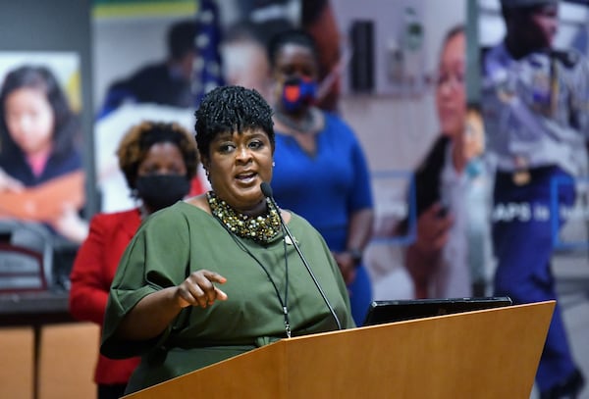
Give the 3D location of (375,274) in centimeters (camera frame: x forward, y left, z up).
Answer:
(946, -42, -38)

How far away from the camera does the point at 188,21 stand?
9.50 m

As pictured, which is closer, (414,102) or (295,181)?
(295,181)

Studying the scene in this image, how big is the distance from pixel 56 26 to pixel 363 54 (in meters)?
1.59

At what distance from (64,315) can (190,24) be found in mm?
2054

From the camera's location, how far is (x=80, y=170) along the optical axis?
373 inches

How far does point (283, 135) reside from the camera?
8031mm

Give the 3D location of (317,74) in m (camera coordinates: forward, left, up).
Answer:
(8.90, -0.11, 0.60)

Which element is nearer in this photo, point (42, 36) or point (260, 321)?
point (260, 321)

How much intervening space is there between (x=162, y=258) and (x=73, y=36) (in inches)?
223

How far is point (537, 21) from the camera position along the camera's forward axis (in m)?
10.0

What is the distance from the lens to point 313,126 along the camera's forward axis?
27.1 ft

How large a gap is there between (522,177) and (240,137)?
231 inches

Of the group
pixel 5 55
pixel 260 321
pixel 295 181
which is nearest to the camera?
pixel 260 321

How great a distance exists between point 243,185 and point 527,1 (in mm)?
6007

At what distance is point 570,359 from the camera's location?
32.3 ft

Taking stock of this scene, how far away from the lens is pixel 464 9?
32.3 feet

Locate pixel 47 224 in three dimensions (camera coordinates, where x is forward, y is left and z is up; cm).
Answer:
(931, 125, -12)

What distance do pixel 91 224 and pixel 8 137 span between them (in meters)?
3.28

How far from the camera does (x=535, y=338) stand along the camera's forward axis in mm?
4098

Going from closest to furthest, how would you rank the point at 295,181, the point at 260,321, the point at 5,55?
the point at 260,321 < the point at 295,181 < the point at 5,55

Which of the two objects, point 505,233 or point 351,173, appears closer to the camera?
point 351,173

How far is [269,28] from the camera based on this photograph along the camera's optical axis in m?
9.16
